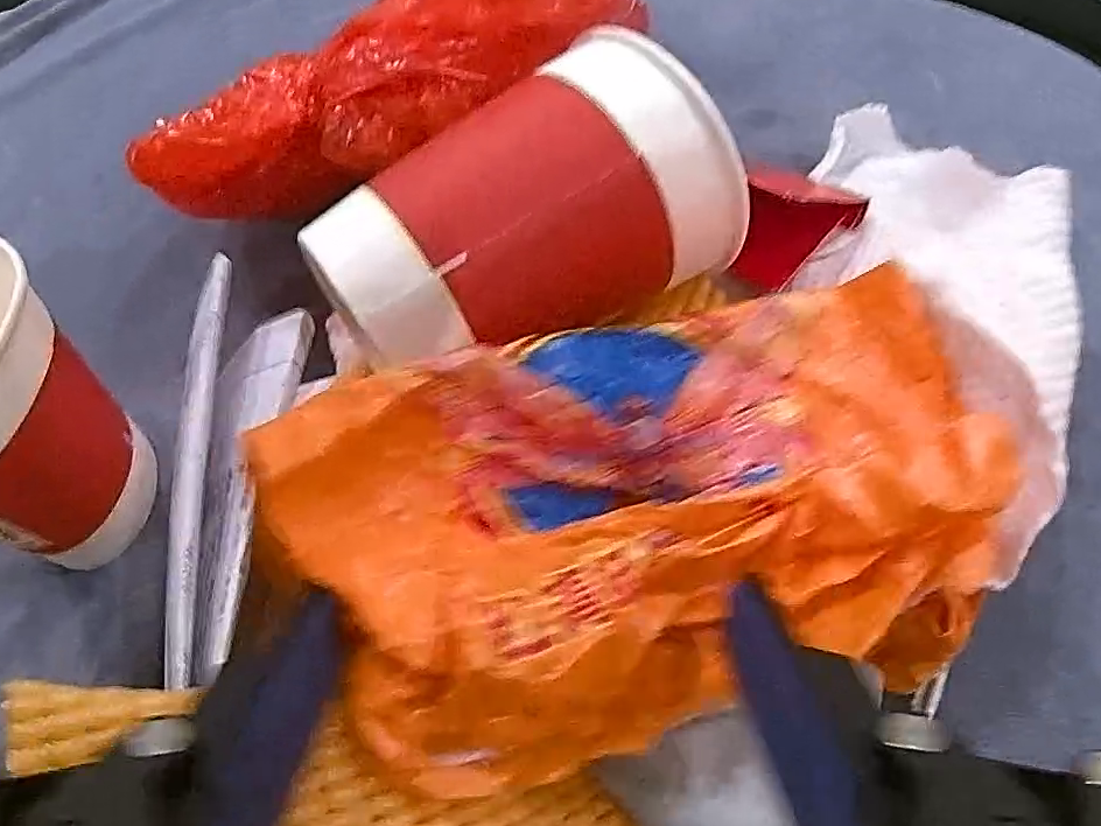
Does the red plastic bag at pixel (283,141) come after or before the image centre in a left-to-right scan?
before

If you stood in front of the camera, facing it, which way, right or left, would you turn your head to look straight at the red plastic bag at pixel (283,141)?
right

